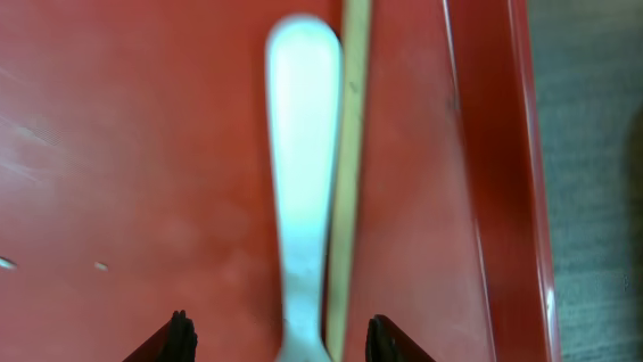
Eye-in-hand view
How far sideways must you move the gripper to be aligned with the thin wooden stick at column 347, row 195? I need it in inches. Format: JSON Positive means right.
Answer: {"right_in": 0.9}
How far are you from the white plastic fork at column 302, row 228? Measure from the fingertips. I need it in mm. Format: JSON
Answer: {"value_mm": 36}
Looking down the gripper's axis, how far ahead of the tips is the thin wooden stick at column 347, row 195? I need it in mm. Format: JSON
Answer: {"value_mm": 40}
